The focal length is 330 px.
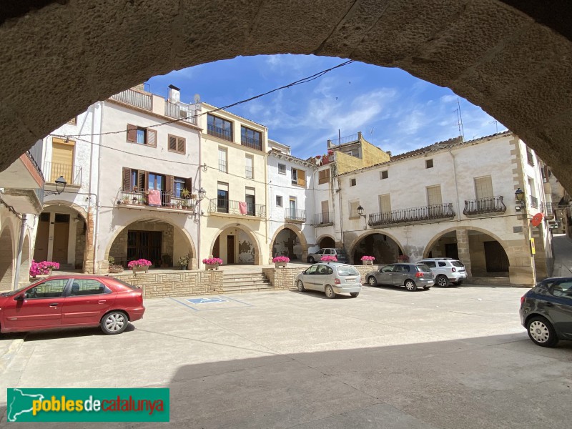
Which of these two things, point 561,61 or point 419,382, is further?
point 419,382

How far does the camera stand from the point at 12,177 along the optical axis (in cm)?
645

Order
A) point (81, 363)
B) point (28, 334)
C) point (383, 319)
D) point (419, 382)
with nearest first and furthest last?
point (419, 382) → point (81, 363) → point (28, 334) → point (383, 319)

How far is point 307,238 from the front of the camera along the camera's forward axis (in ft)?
97.2

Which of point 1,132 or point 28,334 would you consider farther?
point 28,334

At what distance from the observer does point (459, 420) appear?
140 inches

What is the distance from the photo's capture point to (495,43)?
5.12 feet

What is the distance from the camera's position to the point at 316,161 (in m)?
32.4

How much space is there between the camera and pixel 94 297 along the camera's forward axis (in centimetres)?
772

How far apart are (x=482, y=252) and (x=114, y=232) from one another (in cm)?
2418

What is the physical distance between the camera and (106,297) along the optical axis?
7836mm

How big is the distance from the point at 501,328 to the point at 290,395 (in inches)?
261

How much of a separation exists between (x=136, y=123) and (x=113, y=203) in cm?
500

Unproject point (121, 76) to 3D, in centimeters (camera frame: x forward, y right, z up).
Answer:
(148, -73, 62)

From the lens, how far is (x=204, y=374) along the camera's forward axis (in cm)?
511

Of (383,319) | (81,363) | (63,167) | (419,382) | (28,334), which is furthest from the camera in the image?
(63,167)

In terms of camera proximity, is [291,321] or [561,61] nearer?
[561,61]

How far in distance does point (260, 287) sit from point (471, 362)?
12.8 meters

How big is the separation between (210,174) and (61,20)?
73.0 ft

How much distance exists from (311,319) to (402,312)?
10.6 feet

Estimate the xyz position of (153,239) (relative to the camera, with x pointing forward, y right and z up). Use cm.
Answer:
(2300, -922, -172)

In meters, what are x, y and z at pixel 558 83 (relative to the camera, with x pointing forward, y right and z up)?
(1.54, 1.27, 0.61)

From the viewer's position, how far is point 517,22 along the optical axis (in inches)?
56.5
